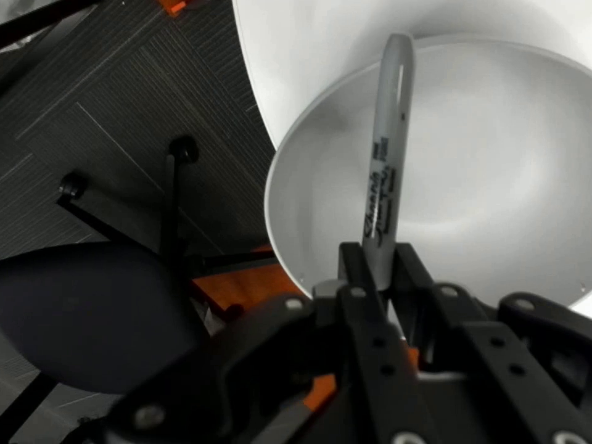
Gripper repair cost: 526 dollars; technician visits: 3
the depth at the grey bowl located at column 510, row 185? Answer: 25.8cm
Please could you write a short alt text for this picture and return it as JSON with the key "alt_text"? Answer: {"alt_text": "A black gripper holds a grey Sharpie marker over a pale bowl, with a dark chair on the floor nearby."}
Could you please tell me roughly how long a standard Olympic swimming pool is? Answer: 50 metres
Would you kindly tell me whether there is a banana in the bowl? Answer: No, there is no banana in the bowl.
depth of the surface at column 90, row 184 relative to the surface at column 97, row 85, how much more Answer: 17.9cm
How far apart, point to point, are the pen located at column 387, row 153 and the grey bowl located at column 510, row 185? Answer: 12.9cm
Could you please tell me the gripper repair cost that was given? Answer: The gripper repair cost is 526 dollars.
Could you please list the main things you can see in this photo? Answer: I can see a marker held in a black gripper, a pale bowl on a white surface, a dark chair and a dark patterned floor.
